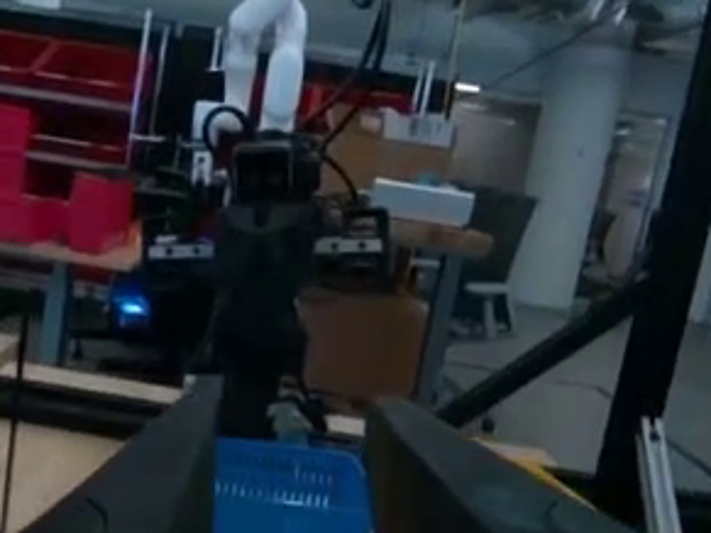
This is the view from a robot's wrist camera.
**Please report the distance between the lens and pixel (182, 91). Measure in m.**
about 4.53 metres

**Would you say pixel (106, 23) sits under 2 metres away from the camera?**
no

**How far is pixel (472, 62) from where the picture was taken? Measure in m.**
about 4.80 metres

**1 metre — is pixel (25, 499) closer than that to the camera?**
yes

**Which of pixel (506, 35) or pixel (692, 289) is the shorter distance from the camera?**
pixel (692, 289)

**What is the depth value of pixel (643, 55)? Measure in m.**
about 5.02 metres

